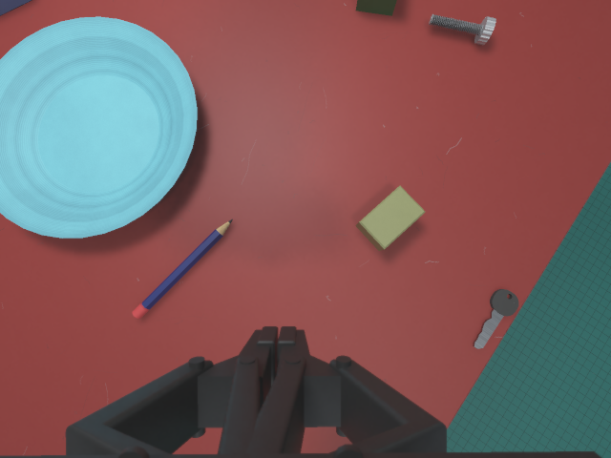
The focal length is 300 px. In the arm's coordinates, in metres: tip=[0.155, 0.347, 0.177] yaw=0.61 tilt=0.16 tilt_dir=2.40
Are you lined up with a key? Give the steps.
Key: at (496, 315)
Spot straight below the gripper: (296, 309)
Gap right in the image ≈ 0.152 m
Gap up in the image ≈ -0.005 m
Image right, in the arm's axes = (cos(yaw), sin(yaw)) = (cos(0.61), sin(0.61)) = (0.820, 0.573)
Image up, in the arm's axes = (-sin(yaw), cos(yaw)) = (-0.573, 0.820)
Move = gap right × image right + gap up × image up = 0.152 × (0.820, 0.573) + (-0.005) × (-0.573, 0.820) = (0.128, 0.083) m
Goal = tip + move = (0.155, 0.347) + (0.128, 0.083) = (0.283, 0.430) m
Distance to move = √(0.128² + 0.083²) = 0.153 m
Lined up (within 0.02 m)? 0.153 ≥ 0.02, so no
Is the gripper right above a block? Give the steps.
Block: at (389, 218)
Spot straight below the gripper: (296, 309)
Gap right in the image ≈ 0.070 m
Gap up in the image ≈ 0.067 m
Image right, in the arm's axes = (cos(yaw), sin(yaw)) = (cos(0.61), sin(0.61)) = (0.820, 0.573)
Image up, in the arm's axes = (-sin(yaw), cos(yaw)) = (-0.573, 0.820)
Move = gap right × image right + gap up × image up = 0.070 × (0.820, 0.573) + 0.067 × (-0.573, 0.820) = (0.019, 0.095) m
Goal = tip + move = (0.155, 0.347) + (0.019, 0.095) = (0.174, 0.442) m
Distance to move = √(0.019² + 0.095²) = 0.097 m
Lined up (within 0.02 m)? 0.097 ≥ 0.02, so no
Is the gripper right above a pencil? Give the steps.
Pencil: at (180, 271)
Spot straight below the gripper: (296, 309)
Gap right in the image ≈ -0.090 m
Gap up in the image ≈ 0.030 m
Image right, in the arm's axes = (cos(yaw), sin(yaw)) = (cos(0.61), sin(0.61)) = (0.820, 0.573)
Image up, in the arm's axes = (-sin(yaw), cos(yaw)) = (-0.573, 0.820)
Move = gap right × image right + gap up × image up = -0.090 × (0.820, 0.573) + 0.030 × (-0.573, 0.820) = (-0.091, -0.027) m
Goal = tip + move = (0.155, 0.347) + (-0.091, -0.027) = (0.064, 0.320) m
Distance to move = √((-0.091)² + (-0.027)²) = 0.095 m
Lined up (within 0.02 m)? 0.095 ≥ 0.02, so no
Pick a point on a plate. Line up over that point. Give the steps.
Plate: at (91, 126)
Spot straight below the gripper: (296, 309)
Gap right in the image ≈ -0.176 m
Gap up in the image ≈ 0.153 m
Image right, in the arm's axes = (cos(yaw), sin(yaw)) = (cos(0.61), sin(0.61)) = (0.820, 0.573)
Image up, in the arm's axes = (-sin(yaw), cos(yaw)) = (-0.573, 0.820)
Move = gap right × image right + gap up × image up = -0.176 × (0.820, 0.573) + 0.153 × (-0.573, 0.820) = (-0.232, 0.025) m
Goal = tip + move = (0.155, 0.347) + (-0.232, 0.025) = (-0.077, 0.372) m
Distance to move = √((-0.232)² + 0.025²) = 0.233 m
Lined up before moving (within 0.02 m)? 0.233 ≥ 0.02, so no
